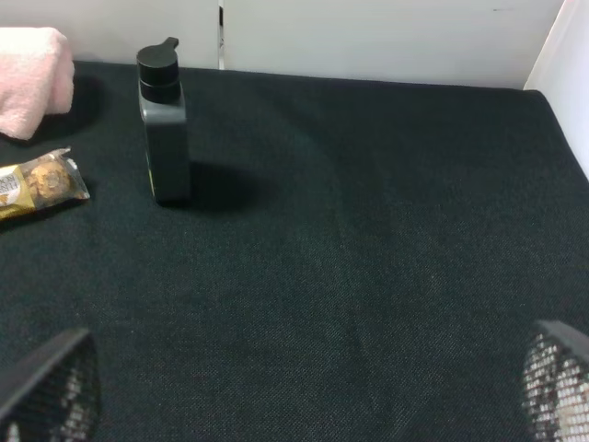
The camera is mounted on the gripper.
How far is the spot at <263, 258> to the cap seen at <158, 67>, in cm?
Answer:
The distance from the spot at <263, 258> to the cap seen at <158, 67> is 17.8cm.
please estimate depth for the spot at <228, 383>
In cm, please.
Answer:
From the viewpoint of this photo, the spot at <228, 383> is 40.3cm away.
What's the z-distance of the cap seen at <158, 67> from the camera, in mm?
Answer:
Looking through the camera, the cap seen at <158, 67> is about 432mm away.
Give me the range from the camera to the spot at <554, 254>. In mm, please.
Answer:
The z-distance from the camera to the spot at <554, 254> is 520mm.
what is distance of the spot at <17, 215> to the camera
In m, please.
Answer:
The camera is separated from the spot at <17, 215> by 0.491m.
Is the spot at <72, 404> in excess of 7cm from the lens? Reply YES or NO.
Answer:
YES.
